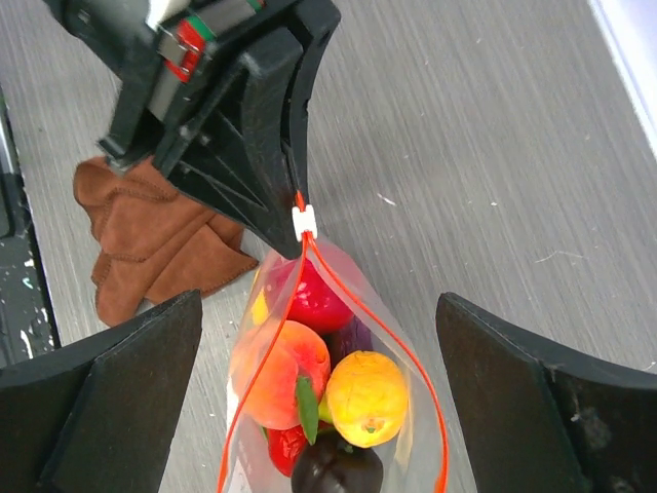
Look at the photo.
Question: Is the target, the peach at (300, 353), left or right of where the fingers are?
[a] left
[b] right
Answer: a

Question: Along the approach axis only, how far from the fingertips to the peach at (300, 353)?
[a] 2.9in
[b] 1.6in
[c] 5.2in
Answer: b

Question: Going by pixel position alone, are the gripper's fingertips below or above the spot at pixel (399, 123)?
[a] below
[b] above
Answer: a

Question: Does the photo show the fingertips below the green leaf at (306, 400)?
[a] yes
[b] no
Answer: b

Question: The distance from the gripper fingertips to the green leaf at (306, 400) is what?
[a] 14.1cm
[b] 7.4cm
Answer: a

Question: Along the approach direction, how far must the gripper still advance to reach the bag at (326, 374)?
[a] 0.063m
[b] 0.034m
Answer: b

